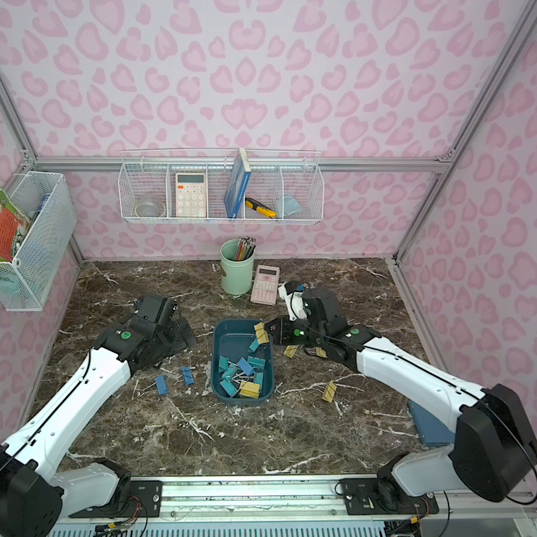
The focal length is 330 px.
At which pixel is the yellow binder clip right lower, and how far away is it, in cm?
(329, 392), 89.2 cm
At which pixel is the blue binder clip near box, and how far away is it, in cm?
(186, 372), 94.0 cm
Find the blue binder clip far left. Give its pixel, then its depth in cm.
(162, 380), 92.1 cm
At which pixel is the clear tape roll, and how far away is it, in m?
(143, 209), 0.987 m
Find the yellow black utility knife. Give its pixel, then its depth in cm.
(253, 203), 99.8 cm
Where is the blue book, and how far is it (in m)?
(238, 184), 0.887 m
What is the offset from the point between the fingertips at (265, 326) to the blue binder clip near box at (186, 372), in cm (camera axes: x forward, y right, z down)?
9.4, -21.0, 13.8
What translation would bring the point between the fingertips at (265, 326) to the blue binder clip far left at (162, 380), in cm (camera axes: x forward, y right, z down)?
7.4, -27.5, 15.7
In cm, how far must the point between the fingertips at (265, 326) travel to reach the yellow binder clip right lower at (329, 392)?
25.7
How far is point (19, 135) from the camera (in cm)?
88.2
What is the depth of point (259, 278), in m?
1.147
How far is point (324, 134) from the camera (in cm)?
93.3
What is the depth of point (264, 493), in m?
0.768
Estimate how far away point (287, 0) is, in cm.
71.8
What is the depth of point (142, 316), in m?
0.605
